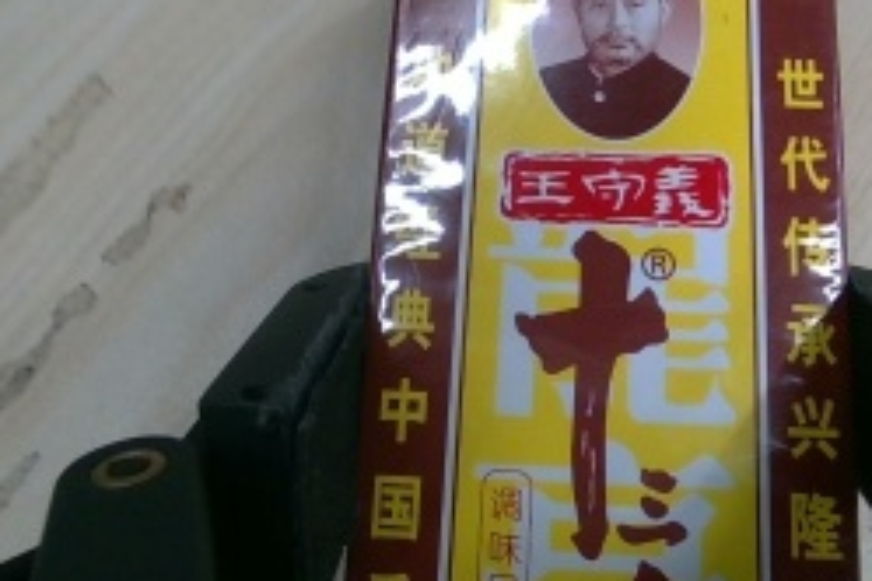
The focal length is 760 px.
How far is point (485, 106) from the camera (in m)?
0.087
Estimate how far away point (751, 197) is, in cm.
8.4
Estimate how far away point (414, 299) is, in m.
0.082
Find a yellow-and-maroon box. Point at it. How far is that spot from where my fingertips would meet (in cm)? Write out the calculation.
Where the fingertips would meet: at (597, 320), depth ≈ 11.4 cm
Yellow-and-maroon box: at (607, 540), depth ≈ 7.5 cm
Ahead = object depth − fingertip depth = 7.5 − 11.4 = -3.9 cm
Right of the fingertips ≈ -0.2 cm
Down from the fingertips ≈ 1.9 cm
Distance = √(ahead² + right² + down²) = √((-3.9)² + (-0.2)² + 1.9²) = 4.3 cm
